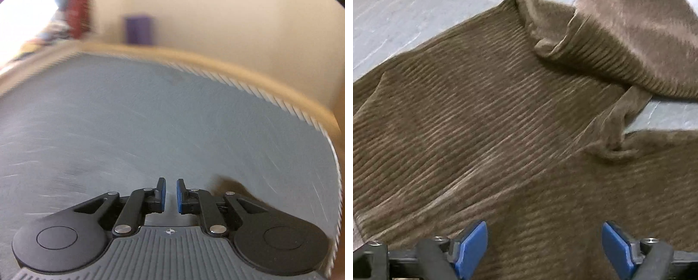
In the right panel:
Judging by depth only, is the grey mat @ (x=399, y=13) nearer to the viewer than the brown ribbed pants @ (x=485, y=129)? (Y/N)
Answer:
N.
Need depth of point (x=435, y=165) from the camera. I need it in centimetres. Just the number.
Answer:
26.1
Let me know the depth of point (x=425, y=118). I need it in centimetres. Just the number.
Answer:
28.9
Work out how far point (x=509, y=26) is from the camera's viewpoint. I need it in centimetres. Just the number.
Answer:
33.8
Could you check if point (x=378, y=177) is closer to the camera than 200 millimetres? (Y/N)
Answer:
N.
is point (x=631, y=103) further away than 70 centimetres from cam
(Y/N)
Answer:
N.
